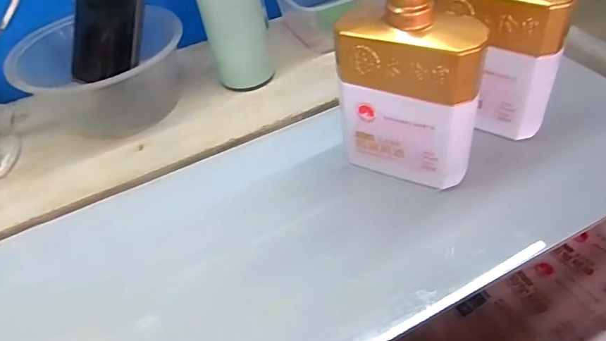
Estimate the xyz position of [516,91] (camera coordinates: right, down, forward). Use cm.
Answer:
(18.8, -7.0, 38.7)

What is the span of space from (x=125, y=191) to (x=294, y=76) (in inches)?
8.82

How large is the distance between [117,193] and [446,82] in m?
0.308

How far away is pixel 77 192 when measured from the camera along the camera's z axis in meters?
0.431

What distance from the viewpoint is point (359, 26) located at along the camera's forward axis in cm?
33.4

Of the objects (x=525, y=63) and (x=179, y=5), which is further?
(x=179, y=5)

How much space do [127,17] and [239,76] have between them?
0.124 meters

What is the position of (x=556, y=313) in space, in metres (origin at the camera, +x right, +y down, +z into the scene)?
(0.239, 0.135, 0.413)

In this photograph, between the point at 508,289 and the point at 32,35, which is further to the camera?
the point at 32,35

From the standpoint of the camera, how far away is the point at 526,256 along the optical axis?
46.3 centimetres

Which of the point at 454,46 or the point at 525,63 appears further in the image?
the point at 525,63

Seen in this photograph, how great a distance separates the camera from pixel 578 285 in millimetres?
433

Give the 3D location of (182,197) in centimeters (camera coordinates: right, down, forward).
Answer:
(-11.5, 2.6, 44.8)

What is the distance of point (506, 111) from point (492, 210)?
0.119 m

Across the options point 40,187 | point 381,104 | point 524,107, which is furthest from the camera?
point 40,187

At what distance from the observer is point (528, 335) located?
0.403 metres

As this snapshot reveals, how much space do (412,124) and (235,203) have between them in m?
0.197

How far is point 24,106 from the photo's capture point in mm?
537

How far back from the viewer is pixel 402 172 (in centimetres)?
39.7

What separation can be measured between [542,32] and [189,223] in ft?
1.161

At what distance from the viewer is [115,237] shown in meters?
0.428

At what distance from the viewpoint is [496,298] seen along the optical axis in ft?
1.429

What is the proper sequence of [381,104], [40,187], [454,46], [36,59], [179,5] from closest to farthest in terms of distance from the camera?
[454,46] < [381,104] < [40,187] < [36,59] < [179,5]
